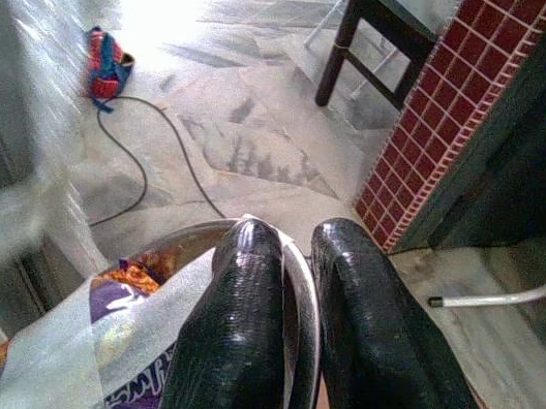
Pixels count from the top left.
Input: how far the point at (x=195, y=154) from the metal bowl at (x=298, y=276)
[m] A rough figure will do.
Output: 1.07 m
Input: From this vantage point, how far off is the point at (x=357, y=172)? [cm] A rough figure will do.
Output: 122 cm
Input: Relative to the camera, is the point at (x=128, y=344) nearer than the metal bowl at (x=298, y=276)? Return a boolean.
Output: false
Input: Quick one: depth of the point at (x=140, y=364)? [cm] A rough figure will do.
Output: 12 cm
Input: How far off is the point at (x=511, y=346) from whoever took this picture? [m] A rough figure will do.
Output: 0.98 m
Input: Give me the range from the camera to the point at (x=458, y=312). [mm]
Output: 1011 mm
